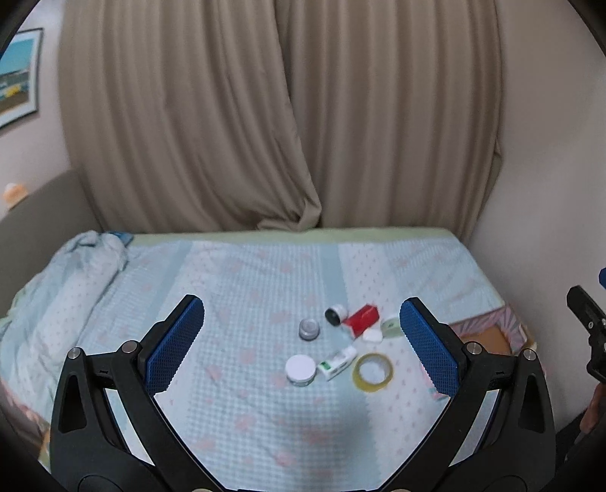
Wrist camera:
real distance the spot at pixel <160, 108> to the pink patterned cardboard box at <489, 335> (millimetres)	1424
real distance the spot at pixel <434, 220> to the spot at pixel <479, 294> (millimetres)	484
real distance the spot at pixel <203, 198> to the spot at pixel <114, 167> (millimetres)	502
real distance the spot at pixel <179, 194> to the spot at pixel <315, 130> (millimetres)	624
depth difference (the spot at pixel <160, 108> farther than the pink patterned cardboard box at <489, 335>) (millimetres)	154
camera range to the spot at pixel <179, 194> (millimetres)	899
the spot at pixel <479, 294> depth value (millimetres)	670
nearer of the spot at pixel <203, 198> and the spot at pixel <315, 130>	spot at pixel <315, 130>
